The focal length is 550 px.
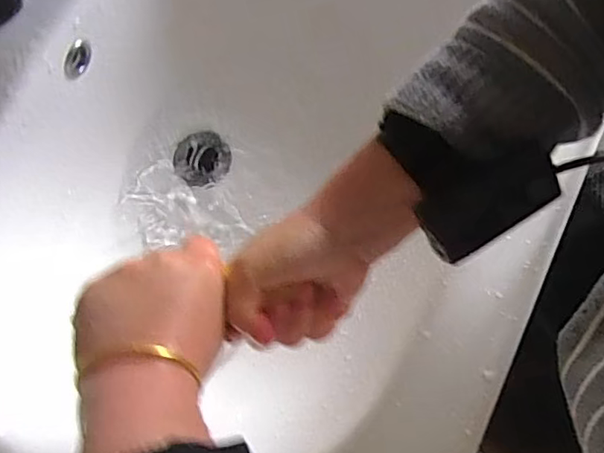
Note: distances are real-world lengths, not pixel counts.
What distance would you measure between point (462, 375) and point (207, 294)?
0.188m

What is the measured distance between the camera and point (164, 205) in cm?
55.0

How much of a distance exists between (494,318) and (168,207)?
0.324 m

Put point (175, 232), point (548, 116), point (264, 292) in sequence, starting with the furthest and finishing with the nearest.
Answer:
point (175, 232)
point (264, 292)
point (548, 116)

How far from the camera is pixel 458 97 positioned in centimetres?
27.7

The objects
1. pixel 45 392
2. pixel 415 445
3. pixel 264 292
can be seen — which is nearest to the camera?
pixel 264 292

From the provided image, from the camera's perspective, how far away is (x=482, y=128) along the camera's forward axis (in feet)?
0.902

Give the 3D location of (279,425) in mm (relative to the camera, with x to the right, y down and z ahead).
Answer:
(-18, 156, 434)

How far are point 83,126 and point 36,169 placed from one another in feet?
0.209

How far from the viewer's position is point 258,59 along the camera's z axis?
1.811 ft

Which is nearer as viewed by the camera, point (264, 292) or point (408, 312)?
point (264, 292)

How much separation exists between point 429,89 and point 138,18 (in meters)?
0.318

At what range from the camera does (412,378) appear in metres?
0.374

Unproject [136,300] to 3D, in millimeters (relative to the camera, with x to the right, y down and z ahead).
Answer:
(-83, 37, 277)

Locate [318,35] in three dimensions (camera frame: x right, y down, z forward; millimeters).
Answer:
(16, -192, 554)

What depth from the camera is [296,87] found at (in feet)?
1.872

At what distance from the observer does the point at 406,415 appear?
368 millimetres

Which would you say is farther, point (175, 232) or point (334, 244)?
point (175, 232)

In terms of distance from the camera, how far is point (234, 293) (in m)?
0.294

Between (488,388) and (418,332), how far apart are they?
2.25 inches

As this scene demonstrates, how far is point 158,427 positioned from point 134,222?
1.186ft

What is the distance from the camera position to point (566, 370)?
35.8 centimetres

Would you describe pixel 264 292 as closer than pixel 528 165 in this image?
No
